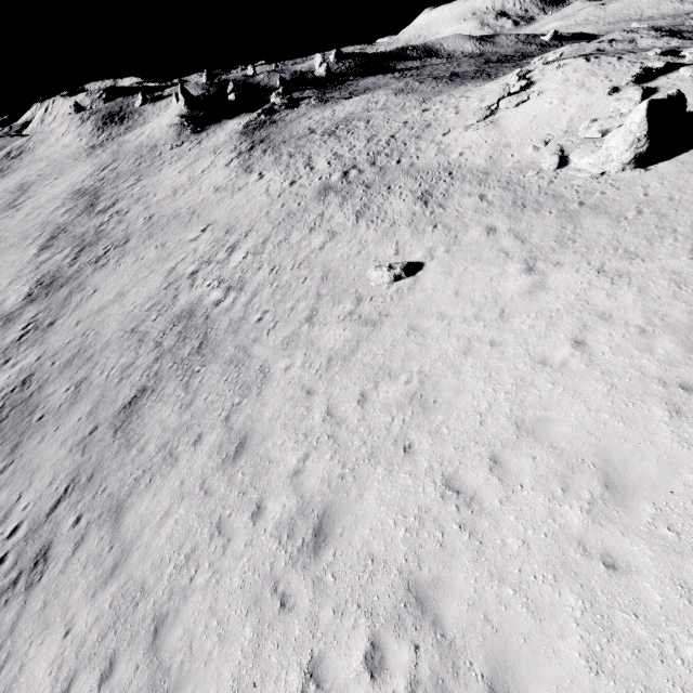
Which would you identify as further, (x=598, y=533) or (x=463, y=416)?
(x=463, y=416)

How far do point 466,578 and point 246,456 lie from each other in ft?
22.2

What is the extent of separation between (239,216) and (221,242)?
10.9 ft

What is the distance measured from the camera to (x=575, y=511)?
634cm

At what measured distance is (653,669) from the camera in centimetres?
464

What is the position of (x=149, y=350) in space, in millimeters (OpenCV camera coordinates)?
(-9678, 187, 17062)

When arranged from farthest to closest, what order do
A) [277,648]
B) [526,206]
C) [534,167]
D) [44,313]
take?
[44,313] → [534,167] → [526,206] → [277,648]

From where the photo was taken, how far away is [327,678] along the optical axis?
592cm

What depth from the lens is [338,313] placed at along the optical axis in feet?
47.4

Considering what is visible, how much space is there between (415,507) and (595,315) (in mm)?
7153

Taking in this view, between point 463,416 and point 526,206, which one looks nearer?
point 463,416

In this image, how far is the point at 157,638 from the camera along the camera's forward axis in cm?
753

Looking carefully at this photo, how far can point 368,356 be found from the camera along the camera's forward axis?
11.8 meters

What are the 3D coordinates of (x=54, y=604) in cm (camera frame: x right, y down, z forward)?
(-757, 670, 899)

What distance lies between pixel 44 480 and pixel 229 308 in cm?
987

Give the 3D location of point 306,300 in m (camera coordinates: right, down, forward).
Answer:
(-1.81, -2.11, 15.91)

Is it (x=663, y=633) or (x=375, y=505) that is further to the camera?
(x=375, y=505)

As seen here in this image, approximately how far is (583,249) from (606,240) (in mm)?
747

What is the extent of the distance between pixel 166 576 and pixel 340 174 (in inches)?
970

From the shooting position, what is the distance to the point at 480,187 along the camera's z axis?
57.4 feet

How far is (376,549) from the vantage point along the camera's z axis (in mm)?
7164

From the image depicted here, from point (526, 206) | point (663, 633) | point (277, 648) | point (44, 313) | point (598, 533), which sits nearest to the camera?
point (663, 633)

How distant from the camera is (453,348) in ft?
35.2
